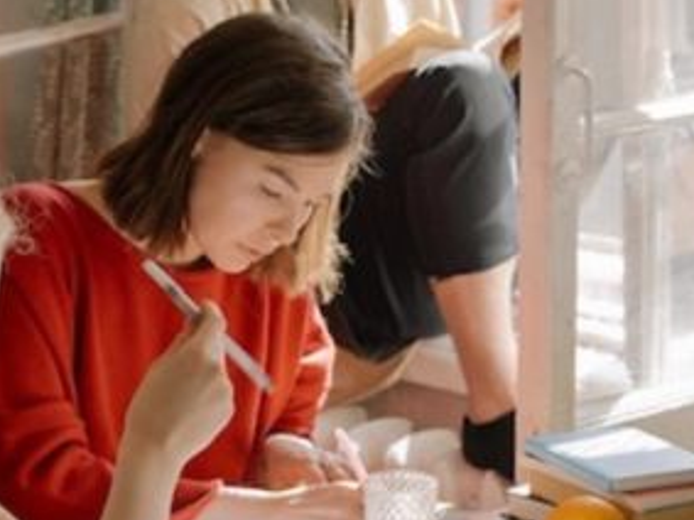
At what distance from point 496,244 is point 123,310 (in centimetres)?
108

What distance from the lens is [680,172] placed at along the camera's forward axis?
348cm

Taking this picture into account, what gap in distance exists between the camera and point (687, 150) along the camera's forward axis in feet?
11.4

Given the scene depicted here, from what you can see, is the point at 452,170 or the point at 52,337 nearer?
the point at 52,337

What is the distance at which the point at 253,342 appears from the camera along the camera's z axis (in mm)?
2762

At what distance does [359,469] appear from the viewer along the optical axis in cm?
266

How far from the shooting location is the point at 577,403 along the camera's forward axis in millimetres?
3425

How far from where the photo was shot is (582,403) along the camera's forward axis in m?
3.43

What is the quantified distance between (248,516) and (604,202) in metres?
1.12

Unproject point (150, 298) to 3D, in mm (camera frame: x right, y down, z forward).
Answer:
(-194, 38, 2634)

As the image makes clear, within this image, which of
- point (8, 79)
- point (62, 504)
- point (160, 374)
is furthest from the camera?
point (8, 79)

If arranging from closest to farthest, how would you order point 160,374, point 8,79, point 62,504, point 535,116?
point 160,374
point 62,504
point 535,116
point 8,79

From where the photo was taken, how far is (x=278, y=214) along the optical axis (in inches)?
103

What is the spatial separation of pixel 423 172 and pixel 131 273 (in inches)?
40.5

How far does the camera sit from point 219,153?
8.56 feet

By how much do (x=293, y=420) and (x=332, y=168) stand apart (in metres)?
0.31

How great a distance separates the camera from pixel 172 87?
2.64 m

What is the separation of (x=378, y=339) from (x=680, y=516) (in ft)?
4.64

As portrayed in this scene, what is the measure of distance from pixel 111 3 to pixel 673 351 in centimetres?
109

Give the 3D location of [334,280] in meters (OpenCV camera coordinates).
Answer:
(-0.01, 0.02, 2.87)

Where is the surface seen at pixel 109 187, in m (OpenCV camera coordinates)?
(-0.24, -0.07, 2.64)

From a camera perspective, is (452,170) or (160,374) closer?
(160,374)
